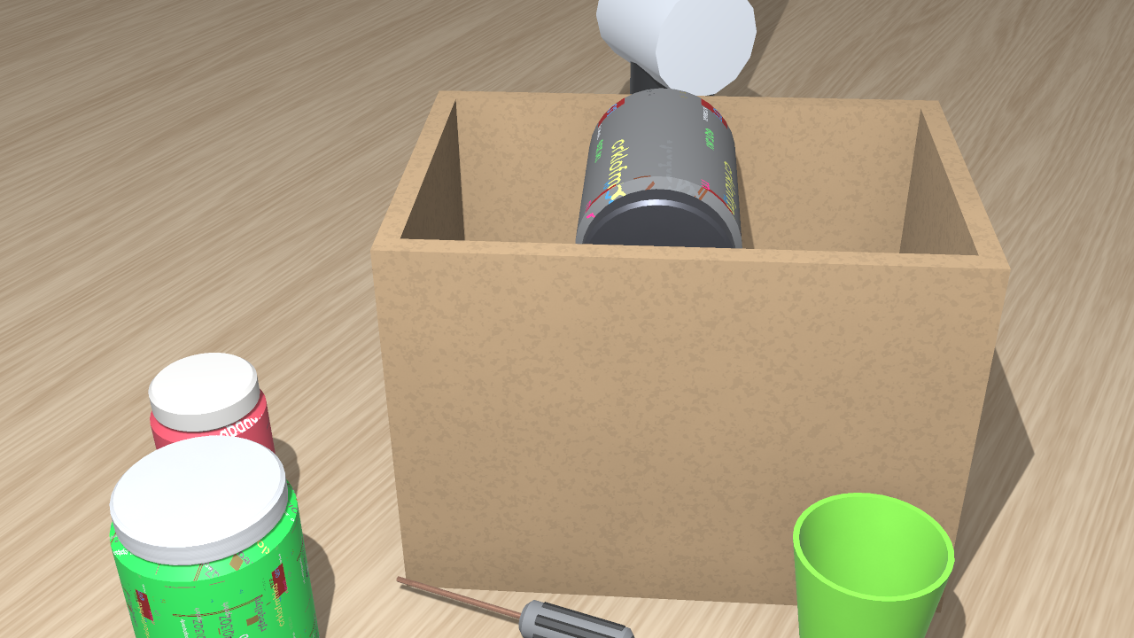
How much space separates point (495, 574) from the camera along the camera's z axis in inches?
28.05

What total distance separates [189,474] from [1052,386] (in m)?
0.586

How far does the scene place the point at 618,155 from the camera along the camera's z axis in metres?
0.664

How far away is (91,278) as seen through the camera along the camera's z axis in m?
1.022

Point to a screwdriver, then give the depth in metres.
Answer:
(543, 618), 0.672 metres

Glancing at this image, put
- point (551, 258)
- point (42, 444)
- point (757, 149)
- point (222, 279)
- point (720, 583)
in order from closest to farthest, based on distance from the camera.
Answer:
point (551, 258) < point (720, 583) < point (757, 149) < point (42, 444) < point (222, 279)

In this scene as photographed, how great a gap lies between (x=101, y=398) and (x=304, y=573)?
0.320 metres

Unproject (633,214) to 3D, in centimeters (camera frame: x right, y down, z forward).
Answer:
(3.3, -5.1, 62.1)

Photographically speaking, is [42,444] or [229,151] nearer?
[42,444]

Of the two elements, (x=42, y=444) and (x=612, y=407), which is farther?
(x=42, y=444)

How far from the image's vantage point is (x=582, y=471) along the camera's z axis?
0.668 m

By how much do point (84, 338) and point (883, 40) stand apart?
0.955 m

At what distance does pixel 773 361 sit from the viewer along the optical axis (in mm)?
621

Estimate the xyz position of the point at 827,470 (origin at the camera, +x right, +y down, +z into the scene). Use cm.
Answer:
(13.5, 7.8, 65.4)

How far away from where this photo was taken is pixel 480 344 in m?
0.629

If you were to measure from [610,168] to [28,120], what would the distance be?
86.9cm

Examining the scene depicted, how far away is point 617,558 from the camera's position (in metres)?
0.699

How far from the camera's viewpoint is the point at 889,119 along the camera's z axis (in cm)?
74.7
